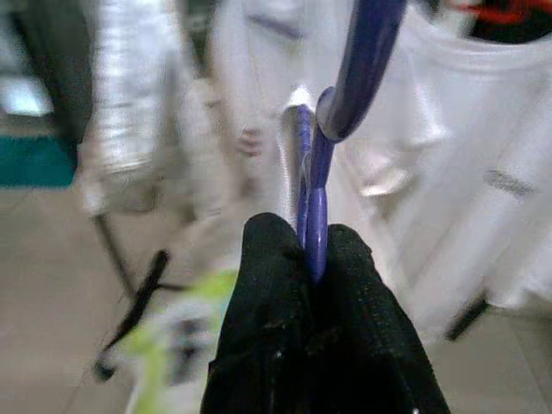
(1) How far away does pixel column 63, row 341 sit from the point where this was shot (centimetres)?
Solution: ~90.6 centimetres
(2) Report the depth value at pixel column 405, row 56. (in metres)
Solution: ~0.403 metres
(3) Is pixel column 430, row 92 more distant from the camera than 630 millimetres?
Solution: no
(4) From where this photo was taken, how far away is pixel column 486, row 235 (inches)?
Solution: ~16.9 inches
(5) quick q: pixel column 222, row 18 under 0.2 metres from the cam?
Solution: no
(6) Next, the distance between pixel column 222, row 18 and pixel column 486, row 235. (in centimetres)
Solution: ~44.3 centimetres
